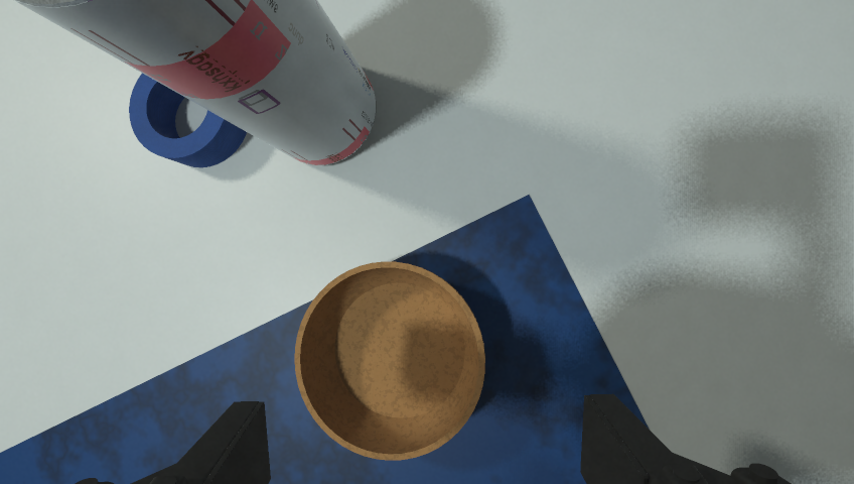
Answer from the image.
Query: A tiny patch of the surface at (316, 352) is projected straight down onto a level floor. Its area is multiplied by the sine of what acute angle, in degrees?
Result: 19°.
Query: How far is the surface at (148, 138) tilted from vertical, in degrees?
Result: 90°.
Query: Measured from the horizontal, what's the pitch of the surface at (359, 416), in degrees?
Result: 61°.
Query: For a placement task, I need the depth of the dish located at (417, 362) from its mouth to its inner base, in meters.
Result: 0.021 meters.
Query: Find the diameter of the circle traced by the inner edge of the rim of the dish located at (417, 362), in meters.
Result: 0.072 meters.
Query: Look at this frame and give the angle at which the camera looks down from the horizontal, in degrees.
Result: 81°.
